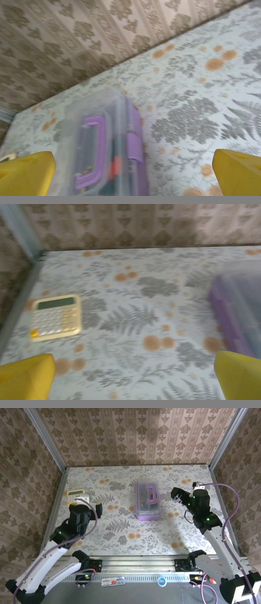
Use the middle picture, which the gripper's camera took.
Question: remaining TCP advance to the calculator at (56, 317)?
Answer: 27.9 cm

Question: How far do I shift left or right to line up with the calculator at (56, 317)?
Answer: 19.7 cm to the left

